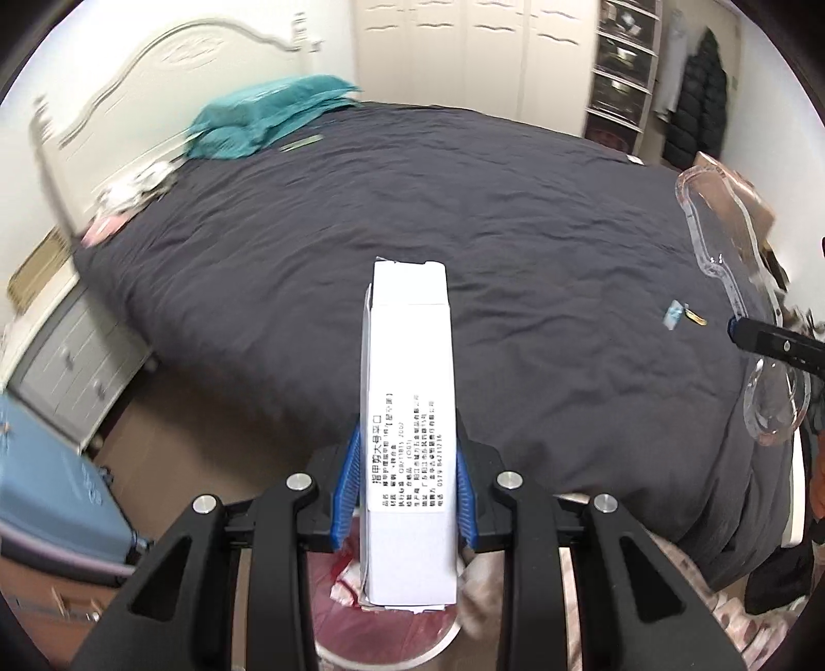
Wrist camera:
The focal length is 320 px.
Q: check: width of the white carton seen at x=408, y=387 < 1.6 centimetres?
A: nope
